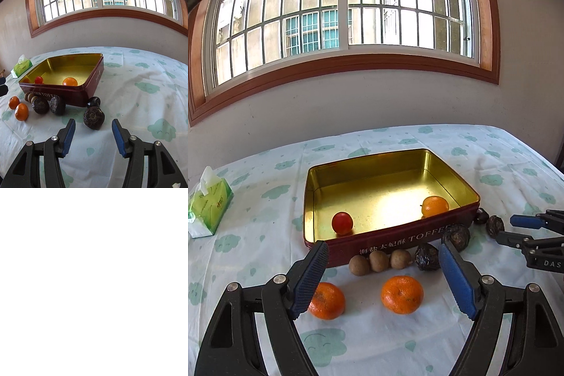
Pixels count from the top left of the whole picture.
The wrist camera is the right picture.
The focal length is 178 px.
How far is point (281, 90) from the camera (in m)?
0.503
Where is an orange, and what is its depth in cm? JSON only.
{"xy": [435, 206], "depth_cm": 25.3}
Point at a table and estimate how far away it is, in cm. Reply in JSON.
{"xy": [512, 173], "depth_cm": 36.9}
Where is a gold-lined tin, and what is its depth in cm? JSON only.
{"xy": [446, 177], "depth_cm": 30.7}
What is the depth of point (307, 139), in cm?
65.0
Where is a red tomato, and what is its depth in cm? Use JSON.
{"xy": [342, 223], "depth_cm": 23.3}
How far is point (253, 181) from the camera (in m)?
0.369
